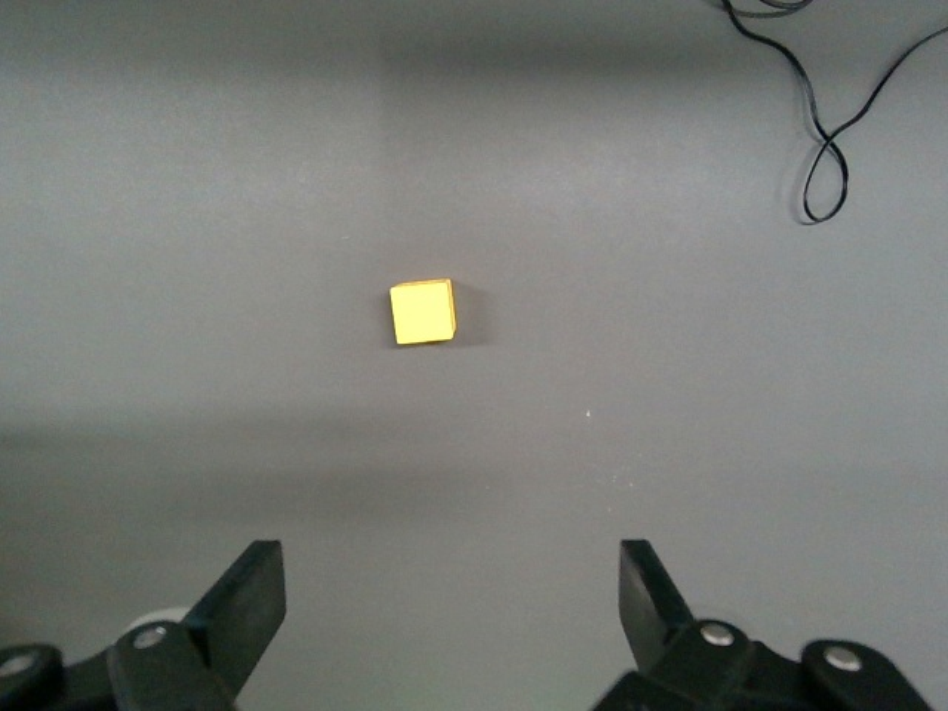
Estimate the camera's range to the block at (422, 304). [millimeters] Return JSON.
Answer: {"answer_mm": 496}
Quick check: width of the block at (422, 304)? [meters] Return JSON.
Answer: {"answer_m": 0.054}
